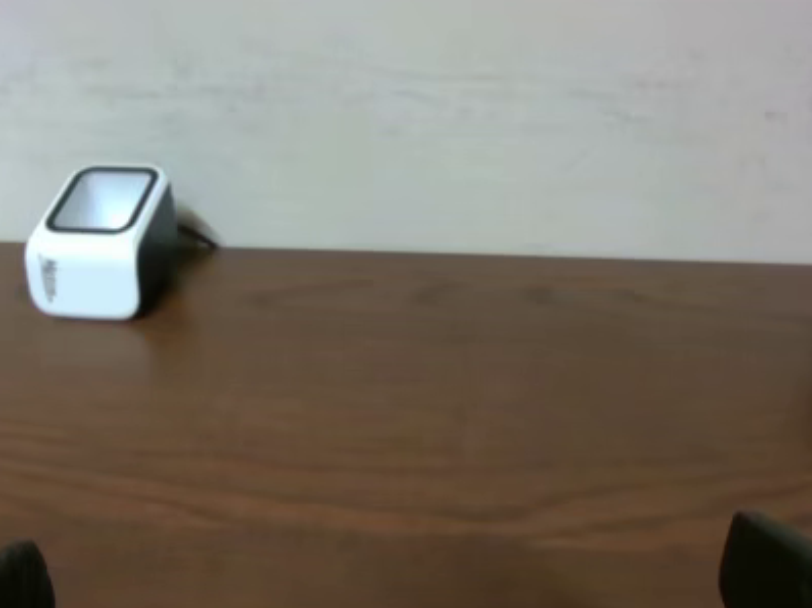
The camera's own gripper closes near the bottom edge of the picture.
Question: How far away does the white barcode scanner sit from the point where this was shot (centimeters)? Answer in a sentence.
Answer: The estimated depth of the white barcode scanner from the camera is 48.4 centimeters.

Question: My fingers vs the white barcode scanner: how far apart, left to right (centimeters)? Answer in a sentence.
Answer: Centering the tool tip on the white barcode scanner calls for a sideways translation of 19.7 centimeters to the left.

